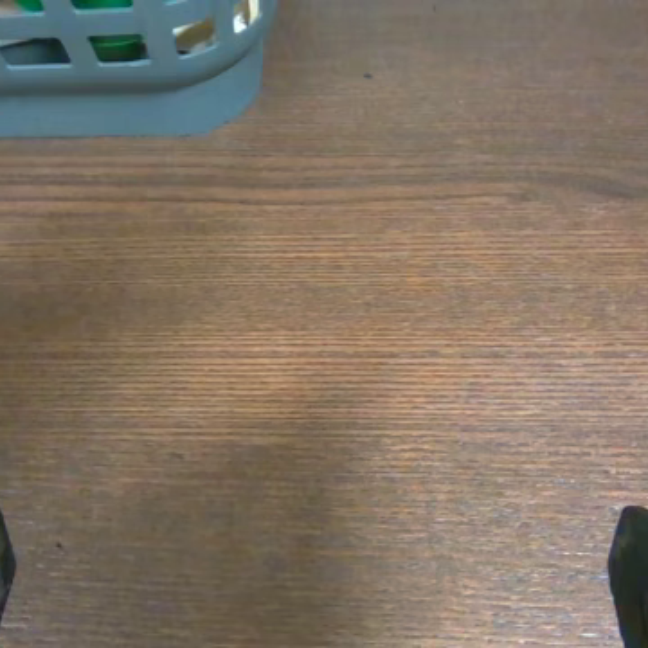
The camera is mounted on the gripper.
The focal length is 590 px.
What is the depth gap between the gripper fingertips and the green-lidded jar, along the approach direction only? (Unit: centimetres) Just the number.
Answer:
18.9
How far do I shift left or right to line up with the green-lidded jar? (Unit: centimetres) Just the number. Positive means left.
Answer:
8.2
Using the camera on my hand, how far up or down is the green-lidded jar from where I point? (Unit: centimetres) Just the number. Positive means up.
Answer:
7.5
